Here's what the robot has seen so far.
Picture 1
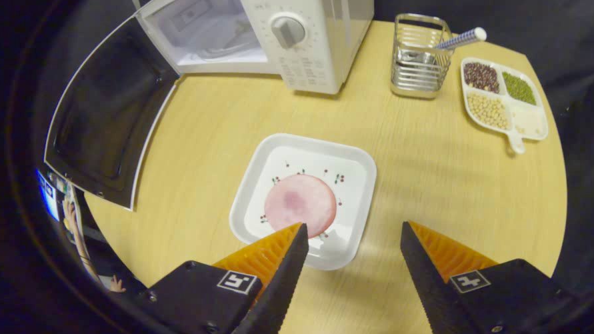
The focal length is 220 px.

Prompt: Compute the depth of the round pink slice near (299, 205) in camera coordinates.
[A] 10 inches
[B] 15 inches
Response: A

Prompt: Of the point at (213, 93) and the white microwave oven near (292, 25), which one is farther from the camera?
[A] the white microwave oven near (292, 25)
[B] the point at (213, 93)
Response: B

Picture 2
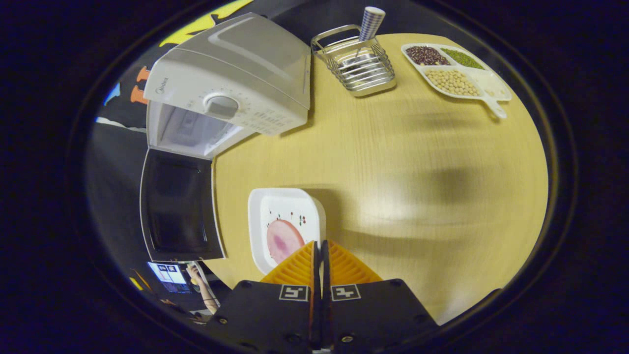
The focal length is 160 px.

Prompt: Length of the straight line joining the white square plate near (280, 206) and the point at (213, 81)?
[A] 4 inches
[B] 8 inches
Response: B

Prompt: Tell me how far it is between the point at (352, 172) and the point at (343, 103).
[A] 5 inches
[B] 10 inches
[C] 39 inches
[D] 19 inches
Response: A

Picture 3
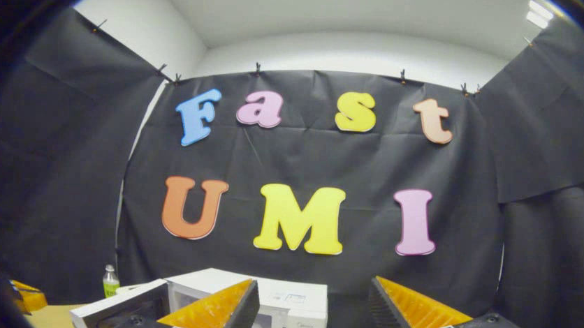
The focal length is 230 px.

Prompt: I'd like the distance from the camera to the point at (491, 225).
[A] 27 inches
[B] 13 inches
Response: A

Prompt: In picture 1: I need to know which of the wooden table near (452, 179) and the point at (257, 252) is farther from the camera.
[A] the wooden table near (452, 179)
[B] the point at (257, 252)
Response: A

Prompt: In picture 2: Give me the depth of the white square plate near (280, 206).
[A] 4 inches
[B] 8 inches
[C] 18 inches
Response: B

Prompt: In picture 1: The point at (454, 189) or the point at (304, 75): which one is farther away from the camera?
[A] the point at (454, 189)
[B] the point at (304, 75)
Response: B

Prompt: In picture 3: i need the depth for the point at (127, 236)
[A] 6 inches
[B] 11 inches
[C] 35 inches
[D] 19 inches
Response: C

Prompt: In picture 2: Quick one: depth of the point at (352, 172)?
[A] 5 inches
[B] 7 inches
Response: B

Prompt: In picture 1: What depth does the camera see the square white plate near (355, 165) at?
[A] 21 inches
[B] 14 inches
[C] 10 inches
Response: C

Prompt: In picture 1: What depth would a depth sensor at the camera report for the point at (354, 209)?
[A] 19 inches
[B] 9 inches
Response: B

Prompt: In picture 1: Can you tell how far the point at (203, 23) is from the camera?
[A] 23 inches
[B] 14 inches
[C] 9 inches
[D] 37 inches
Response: B

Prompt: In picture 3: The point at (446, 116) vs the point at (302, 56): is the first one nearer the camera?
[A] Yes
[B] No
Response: A

